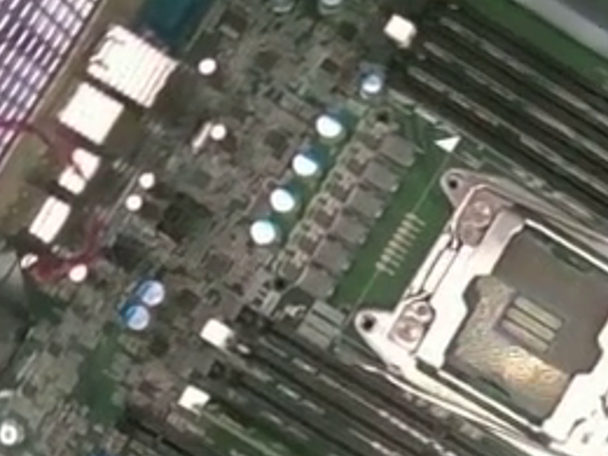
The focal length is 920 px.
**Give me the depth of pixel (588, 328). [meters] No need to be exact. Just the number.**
0.30

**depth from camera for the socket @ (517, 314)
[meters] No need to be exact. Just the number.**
0.31

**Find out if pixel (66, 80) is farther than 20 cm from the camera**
yes

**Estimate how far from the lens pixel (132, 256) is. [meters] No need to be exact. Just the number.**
0.32

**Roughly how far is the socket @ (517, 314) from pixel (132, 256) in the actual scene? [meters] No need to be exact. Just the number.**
0.13

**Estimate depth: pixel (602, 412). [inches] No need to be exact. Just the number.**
12

